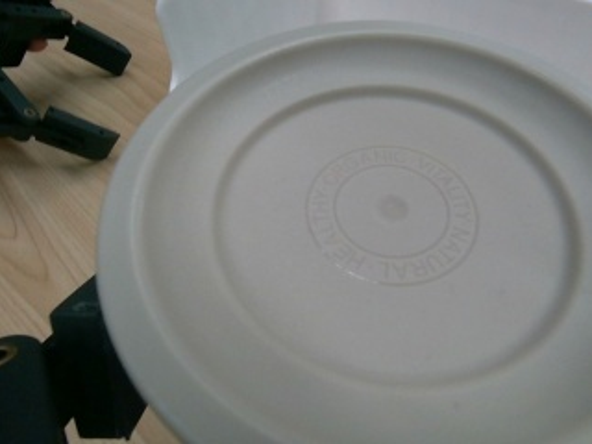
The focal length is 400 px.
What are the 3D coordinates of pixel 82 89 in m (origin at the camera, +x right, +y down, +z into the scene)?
(-0.164, -0.102, 0.323)

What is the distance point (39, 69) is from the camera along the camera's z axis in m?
0.34

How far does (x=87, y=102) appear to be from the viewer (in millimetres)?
313

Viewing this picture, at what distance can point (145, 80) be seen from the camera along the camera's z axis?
1.062ft

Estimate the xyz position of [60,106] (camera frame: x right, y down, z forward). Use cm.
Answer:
(-17.4, -8.6, 31.2)

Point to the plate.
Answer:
(391, 230)

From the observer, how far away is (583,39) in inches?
7.21

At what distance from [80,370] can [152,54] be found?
336 mm

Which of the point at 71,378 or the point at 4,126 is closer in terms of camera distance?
the point at 71,378

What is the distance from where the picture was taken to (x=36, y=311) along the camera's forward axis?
210mm

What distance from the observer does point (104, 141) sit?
0.835 ft

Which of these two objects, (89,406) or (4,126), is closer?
(89,406)

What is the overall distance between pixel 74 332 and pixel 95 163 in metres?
0.23

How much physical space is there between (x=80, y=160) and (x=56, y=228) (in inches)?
2.18

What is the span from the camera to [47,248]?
9.19 inches

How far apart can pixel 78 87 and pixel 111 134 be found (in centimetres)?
10.0

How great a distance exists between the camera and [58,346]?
65 millimetres
